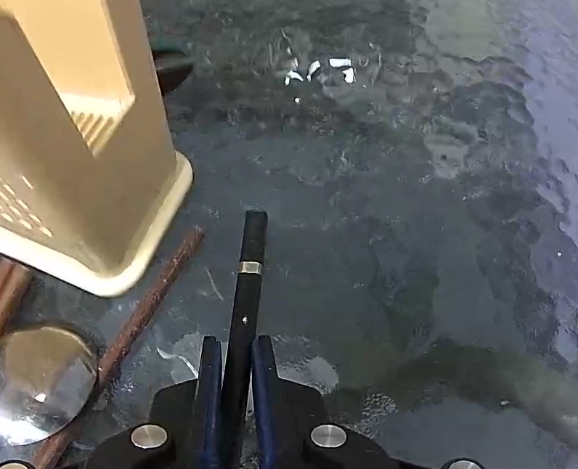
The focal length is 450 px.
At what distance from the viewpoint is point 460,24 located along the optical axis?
227 mm

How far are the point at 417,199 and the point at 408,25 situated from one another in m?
0.12

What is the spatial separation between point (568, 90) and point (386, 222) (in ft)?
0.47

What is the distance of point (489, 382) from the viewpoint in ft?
0.42

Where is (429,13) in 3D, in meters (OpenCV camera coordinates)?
(0.086, -0.129, 0.232)

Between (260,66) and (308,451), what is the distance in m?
0.18

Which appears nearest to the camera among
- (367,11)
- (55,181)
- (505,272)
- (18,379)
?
(55,181)

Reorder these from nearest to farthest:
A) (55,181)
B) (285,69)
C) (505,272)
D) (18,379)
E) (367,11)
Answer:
(55,181), (18,379), (505,272), (285,69), (367,11)

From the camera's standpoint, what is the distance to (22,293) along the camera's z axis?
0.14 metres

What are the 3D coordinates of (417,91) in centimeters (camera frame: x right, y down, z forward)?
(6.1, -6.6, 19.6)

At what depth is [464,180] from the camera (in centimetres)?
16.9

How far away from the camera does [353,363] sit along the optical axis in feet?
0.44

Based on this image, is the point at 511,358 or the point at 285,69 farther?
the point at 285,69

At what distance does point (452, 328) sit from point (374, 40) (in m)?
0.15

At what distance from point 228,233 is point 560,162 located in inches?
5.91

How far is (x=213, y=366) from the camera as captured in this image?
10.5 centimetres

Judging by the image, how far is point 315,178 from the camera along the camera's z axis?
0.559ft

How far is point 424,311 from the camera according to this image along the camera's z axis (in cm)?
14.2

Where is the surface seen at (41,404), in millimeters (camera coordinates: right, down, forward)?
(-75, 53, 115)

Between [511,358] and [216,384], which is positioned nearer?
[216,384]

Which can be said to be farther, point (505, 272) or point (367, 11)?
point (367, 11)

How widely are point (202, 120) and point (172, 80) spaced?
0.03m

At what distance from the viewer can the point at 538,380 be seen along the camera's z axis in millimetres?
128
